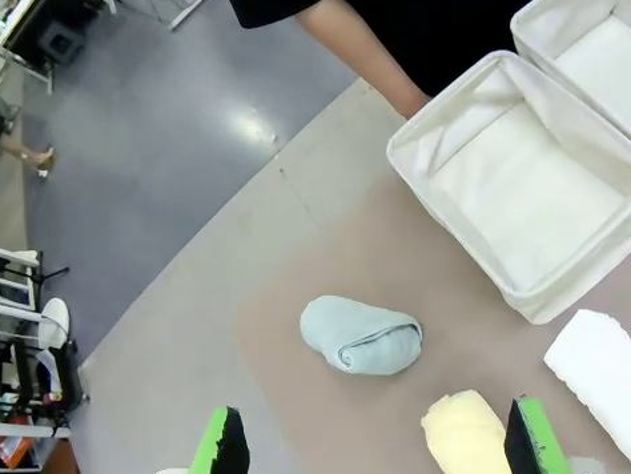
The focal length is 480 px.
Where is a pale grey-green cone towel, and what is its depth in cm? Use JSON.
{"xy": [366, 340], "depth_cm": 55.2}
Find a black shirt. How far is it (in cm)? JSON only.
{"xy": [439, 13], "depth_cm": 62.6}
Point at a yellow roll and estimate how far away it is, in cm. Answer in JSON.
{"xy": [463, 429], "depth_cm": 53.9}
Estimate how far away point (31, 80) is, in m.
3.996
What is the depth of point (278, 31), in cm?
224.0
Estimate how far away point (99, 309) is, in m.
2.422
